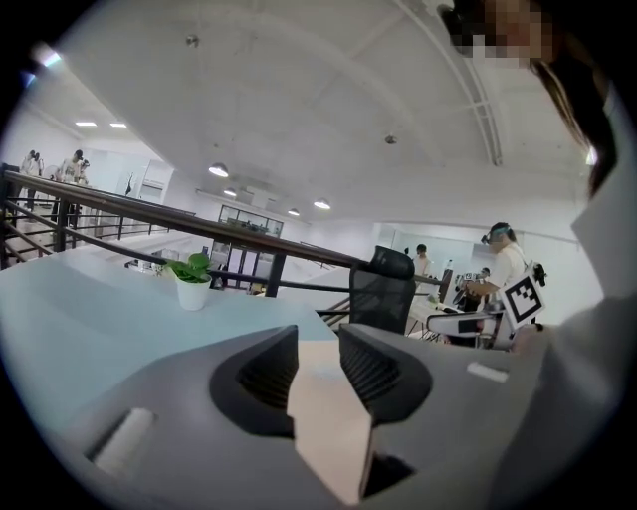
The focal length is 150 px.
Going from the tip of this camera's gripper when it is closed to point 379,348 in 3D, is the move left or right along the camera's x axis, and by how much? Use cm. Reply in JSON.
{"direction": "right", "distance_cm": 2.5}

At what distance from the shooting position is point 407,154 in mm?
2600

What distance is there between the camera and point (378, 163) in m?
3.216

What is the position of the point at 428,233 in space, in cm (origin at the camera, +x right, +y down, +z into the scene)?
(325.9, -56.3, 399.6)

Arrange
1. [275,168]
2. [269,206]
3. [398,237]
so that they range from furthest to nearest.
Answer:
[269,206] > [398,237] > [275,168]

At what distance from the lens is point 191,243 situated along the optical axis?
4.757 metres

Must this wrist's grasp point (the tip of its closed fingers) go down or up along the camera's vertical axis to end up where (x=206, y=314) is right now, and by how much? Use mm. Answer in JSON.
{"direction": "down", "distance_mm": 130}

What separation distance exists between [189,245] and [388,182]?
721.3 cm

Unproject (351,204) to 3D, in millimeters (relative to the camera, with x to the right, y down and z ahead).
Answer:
(983, -1552, 4722)

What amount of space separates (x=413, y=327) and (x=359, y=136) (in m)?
3.341

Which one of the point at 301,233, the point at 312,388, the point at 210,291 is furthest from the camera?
the point at 301,233

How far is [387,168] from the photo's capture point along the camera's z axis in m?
3.314

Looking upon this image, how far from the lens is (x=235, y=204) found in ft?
17.931

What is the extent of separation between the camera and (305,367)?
0.235 m

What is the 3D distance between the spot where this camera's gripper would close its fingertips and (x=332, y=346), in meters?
0.277

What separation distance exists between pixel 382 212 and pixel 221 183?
588.4 centimetres

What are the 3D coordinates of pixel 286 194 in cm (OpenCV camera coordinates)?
(-147.5, -237.4, 587.7)

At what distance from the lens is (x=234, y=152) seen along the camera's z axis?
3575mm

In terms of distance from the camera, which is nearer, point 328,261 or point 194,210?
point 328,261

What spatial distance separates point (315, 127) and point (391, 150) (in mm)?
1680

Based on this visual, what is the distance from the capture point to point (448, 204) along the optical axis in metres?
2.317

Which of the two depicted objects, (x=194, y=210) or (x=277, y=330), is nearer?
(x=277, y=330)

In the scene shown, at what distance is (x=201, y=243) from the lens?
5011mm

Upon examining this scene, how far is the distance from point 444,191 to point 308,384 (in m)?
3.621

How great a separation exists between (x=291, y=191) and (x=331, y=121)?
360.4 centimetres

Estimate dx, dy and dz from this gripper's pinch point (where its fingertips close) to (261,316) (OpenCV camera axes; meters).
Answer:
(-0.212, 0.164, 0.352)
